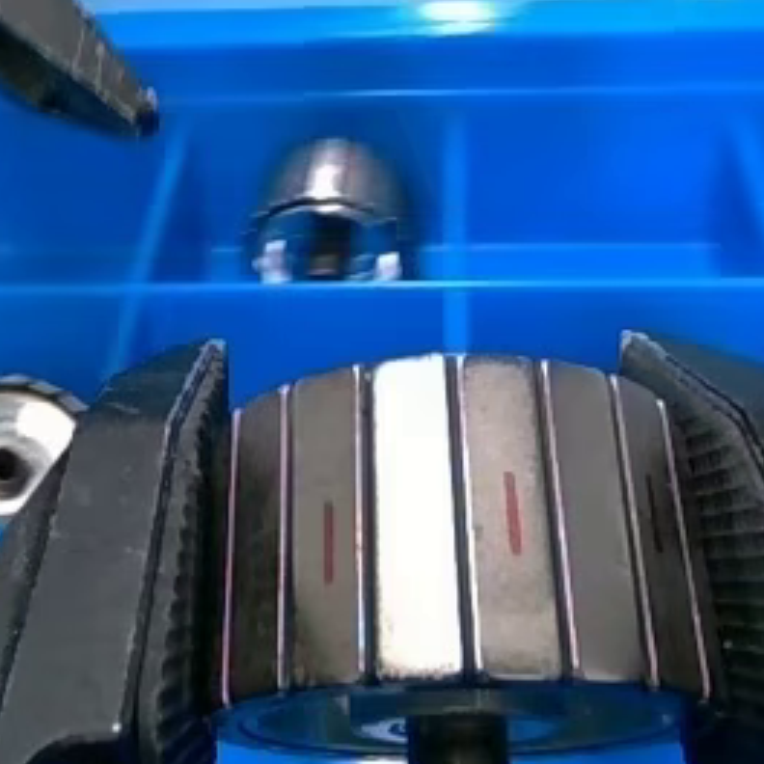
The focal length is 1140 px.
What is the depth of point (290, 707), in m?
0.075
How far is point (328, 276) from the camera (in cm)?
21.5
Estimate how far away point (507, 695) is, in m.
0.070
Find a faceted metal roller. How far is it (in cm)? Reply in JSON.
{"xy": [461, 571], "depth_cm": 7.0}
